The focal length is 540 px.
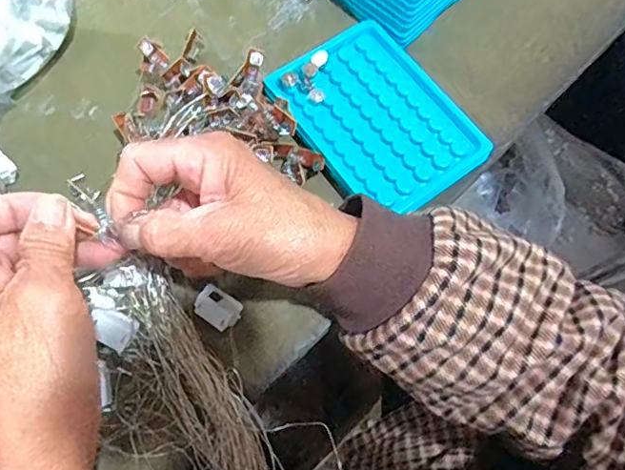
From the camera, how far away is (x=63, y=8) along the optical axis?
1.221ft

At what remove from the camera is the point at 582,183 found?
1146 millimetres

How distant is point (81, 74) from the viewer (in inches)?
15.40

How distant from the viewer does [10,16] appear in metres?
0.347

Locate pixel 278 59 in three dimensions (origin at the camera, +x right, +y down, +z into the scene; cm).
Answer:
(-2.6, -13.0, 40.2)

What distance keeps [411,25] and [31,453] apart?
0.345 m

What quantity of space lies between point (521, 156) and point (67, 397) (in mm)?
929

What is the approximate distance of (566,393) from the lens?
0.301m

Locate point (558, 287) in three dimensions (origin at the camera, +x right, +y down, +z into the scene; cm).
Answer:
(13.7, 3.0, 30.7)

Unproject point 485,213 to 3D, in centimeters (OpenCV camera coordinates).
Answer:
(31.6, -3.9, 100.5)

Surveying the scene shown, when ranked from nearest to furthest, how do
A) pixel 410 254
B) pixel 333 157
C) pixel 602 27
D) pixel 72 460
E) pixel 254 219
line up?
1. pixel 72 460
2. pixel 254 219
3. pixel 410 254
4. pixel 333 157
5. pixel 602 27

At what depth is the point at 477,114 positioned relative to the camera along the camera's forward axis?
39.4cm

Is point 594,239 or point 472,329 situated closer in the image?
point 472,329

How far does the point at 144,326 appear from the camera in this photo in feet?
1.009

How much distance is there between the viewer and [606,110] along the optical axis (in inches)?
26.04

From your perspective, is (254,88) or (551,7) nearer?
(254,88)

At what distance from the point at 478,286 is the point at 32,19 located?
335mm

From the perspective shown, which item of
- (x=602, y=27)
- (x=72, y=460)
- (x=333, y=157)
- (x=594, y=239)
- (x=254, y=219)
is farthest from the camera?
(x=594, y=239)

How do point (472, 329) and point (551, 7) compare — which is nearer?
point (472, 329)

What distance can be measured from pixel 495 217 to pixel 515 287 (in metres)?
0.753

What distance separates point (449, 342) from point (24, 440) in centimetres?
20.3

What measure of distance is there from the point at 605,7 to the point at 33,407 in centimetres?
46.5

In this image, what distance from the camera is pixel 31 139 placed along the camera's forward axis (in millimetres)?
368
